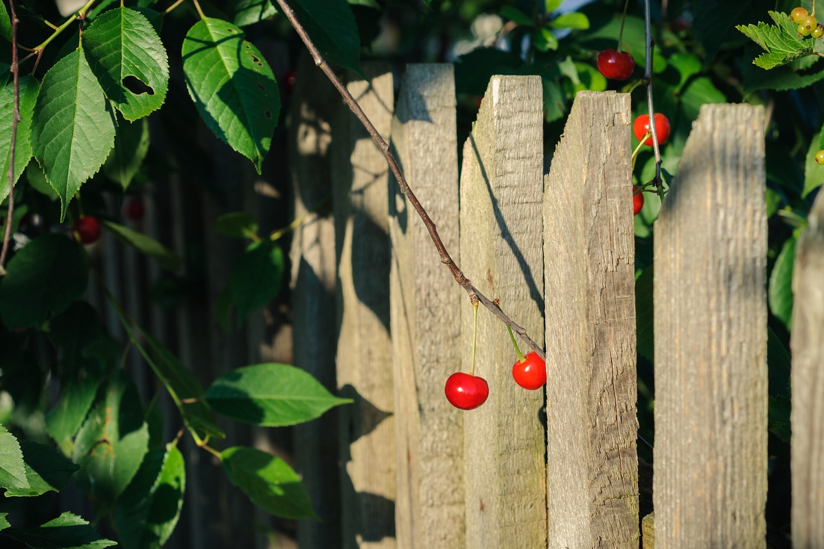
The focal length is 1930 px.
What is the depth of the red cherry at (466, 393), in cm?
95.1
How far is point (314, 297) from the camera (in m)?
1.227
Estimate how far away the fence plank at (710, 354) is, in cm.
86.7
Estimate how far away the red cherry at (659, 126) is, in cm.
103.2
